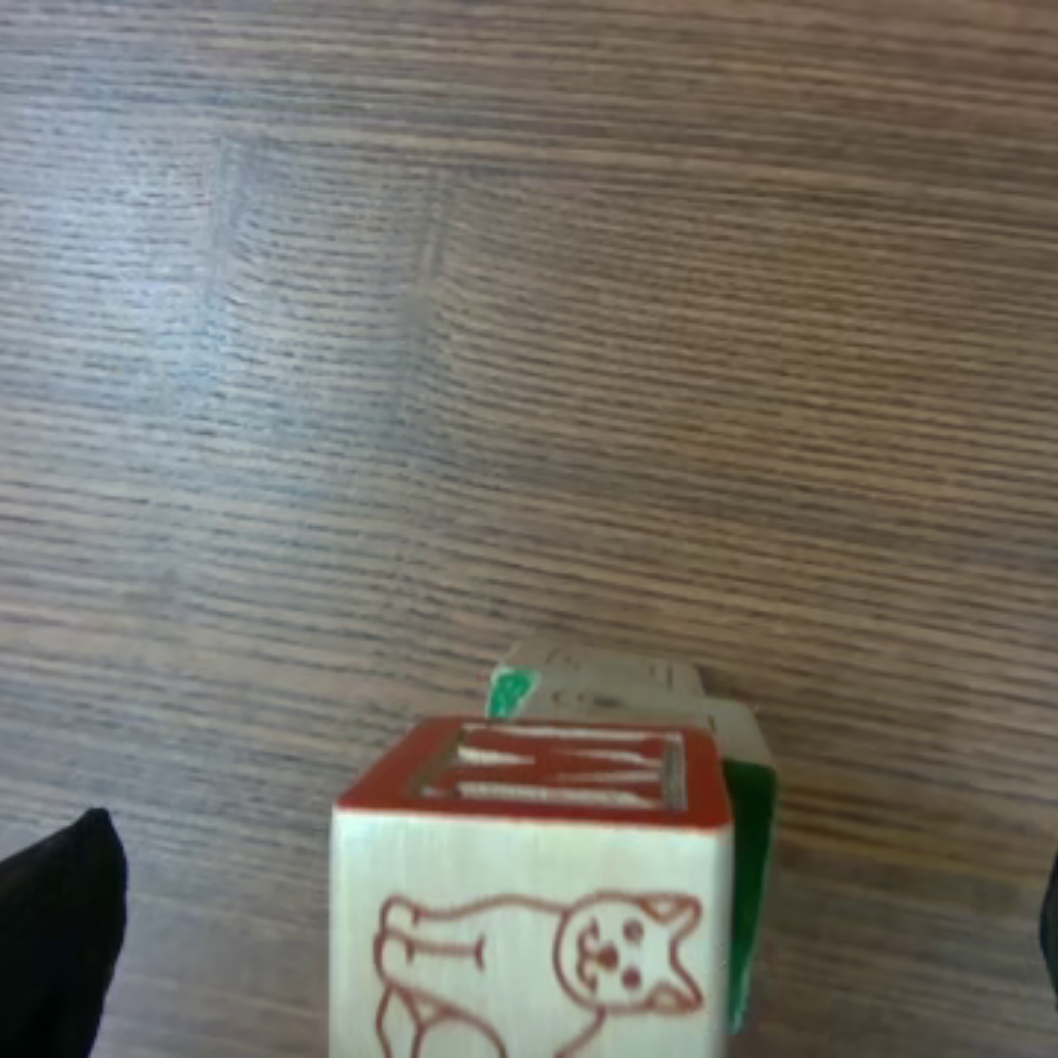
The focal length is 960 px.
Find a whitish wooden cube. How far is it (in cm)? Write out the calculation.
Pixel: (530, 836)
Edge pixels: (333, 887), (730, 887)
Size in the image = 730 - 333 = 397 px
Actual size ≈ 3.1 cm
Distance from the camera = focal length × actual size / size in the image = 960 × 3.1 / 397 = 7.5 cm
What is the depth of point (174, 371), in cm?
16.9
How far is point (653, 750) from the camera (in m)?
0.094
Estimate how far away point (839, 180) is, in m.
0.158
